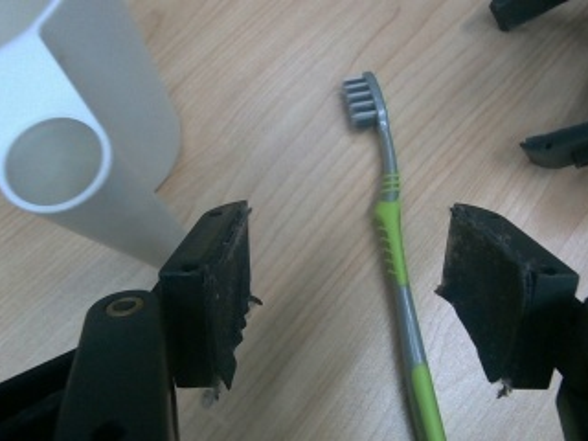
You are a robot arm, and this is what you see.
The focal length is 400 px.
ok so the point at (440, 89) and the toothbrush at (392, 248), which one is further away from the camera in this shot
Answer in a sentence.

Of the point at (440, 89) and the toothbrush at (392, 248), the more remote from the camera is the point at (440, 89).

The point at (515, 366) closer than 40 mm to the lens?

No

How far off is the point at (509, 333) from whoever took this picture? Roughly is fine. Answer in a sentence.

The photo places the point at (509, 333) at a depth of 76 mm.

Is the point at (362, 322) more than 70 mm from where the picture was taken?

Yes

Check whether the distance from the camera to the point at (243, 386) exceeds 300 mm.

No

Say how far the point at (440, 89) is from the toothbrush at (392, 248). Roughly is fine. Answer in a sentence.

distance from the point at (440, 89) to the toothbrush at (392, 248) is roughly 94 mm

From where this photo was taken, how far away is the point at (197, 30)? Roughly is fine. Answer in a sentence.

The distance from the camera to the point at (197, 30) is 213 mm.

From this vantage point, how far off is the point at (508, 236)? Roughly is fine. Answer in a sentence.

From where the picture was taken, the point at (508, 236) is about 84 mm away.

